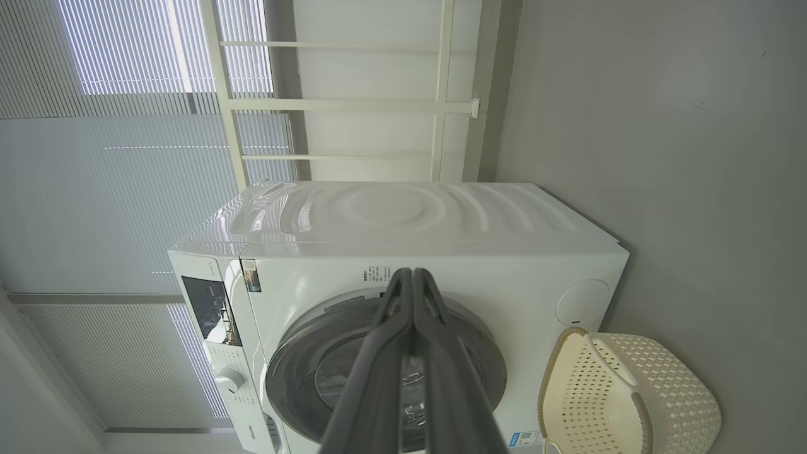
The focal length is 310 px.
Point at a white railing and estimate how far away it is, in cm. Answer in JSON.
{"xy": [231, 104], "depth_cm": 107.6}
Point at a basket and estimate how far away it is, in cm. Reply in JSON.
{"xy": [615, 412], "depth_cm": 58.6}
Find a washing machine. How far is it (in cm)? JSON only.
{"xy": [287, 263], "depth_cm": 49.7}
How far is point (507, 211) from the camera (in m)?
0.661
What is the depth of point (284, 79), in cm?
115.4
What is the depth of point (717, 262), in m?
0.404
